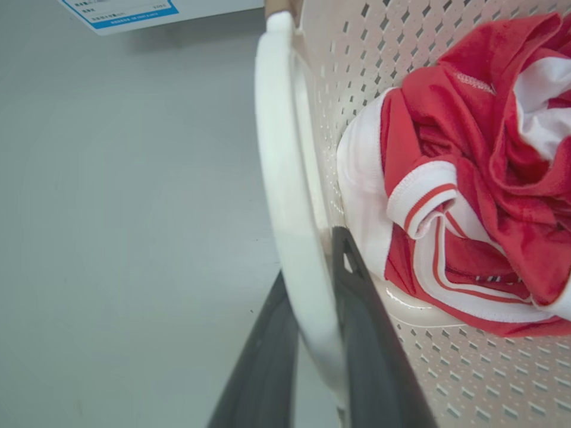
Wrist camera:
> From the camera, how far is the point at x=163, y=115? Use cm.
25.7 centimeters.
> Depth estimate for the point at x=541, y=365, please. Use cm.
14.6 centimeters.
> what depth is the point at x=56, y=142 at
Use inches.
10.6 inches.
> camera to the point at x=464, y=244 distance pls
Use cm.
16.4 centimeters.
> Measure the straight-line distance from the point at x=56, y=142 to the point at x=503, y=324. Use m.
0.370 meters.
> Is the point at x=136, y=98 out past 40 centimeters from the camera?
No.
